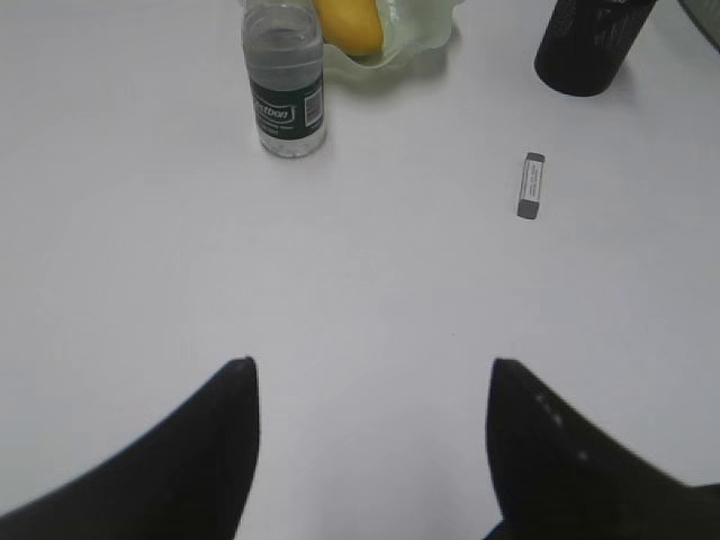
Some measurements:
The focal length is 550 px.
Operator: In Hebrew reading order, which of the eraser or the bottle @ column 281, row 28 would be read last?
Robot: The bottle
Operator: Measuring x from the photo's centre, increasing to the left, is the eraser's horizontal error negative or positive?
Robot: Negative
